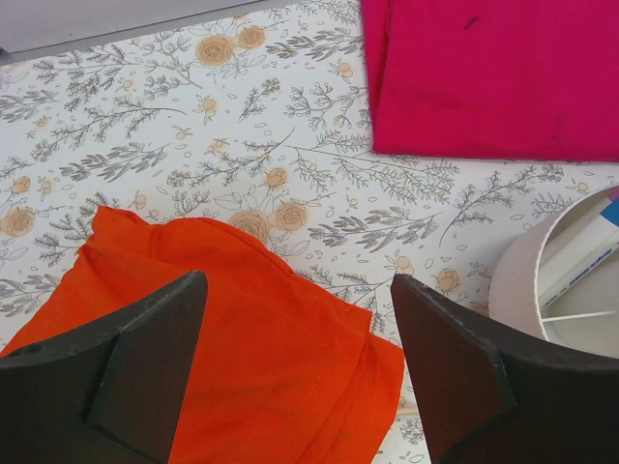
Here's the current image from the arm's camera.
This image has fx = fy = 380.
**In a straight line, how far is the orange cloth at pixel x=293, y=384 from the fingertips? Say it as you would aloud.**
thirteen centimetres

